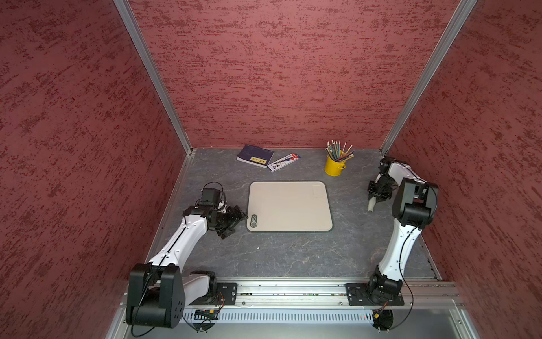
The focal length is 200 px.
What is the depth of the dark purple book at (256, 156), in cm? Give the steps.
True size ≈ 18.9 cm
Edge pixels: (240, 152), (271, 160)
Size in the image = √((271 − 240)² + (160 − 152)²) = 32 px
Distance = focal length × true size ÷ size in the image = 200 × 18.9 ÷ 32 = 118.1 cm
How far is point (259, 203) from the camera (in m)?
0.992
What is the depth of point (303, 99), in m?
1.015
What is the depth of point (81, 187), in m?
0.585
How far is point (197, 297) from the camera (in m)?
0.589
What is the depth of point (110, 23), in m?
0.687
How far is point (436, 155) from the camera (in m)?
0.869
